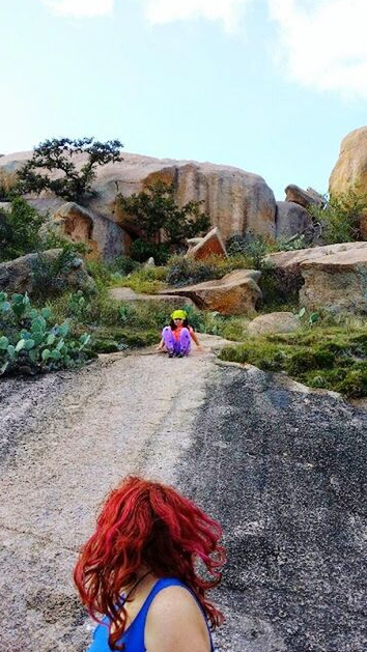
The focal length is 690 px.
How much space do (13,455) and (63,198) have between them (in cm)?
2604

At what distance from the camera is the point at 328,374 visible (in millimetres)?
10116

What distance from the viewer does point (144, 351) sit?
41.6ft

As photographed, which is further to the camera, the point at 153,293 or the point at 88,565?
the point at 153,293

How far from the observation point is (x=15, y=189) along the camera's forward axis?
3250cm

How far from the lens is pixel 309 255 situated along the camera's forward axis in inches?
874

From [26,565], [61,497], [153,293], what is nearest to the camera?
[26,565]

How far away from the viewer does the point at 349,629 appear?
4.54m

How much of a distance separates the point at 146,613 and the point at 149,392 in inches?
293

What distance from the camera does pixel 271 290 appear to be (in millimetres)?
21915

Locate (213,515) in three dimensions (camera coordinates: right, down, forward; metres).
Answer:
(0.26, 1.66, 6.02)

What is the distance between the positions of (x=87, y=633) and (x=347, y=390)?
233 inches

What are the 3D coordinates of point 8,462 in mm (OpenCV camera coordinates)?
(-1862, 1459, 7342)

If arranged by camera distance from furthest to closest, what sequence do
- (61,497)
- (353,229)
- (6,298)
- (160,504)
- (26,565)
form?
(353,229)
(6,298)
(61,497)
(26,565)
(160,504)

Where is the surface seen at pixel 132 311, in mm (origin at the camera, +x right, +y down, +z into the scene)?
(-1200, -340, 16095)

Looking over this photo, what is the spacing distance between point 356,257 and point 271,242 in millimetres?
12612

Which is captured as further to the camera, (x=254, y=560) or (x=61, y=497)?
(x=61, y=497)

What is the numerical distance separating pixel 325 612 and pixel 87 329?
9.77 m

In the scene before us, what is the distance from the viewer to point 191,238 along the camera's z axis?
1217 inches

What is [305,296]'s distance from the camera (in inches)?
778

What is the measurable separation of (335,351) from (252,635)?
744 centimetres

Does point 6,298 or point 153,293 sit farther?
point 153,293

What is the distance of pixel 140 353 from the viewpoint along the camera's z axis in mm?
12424
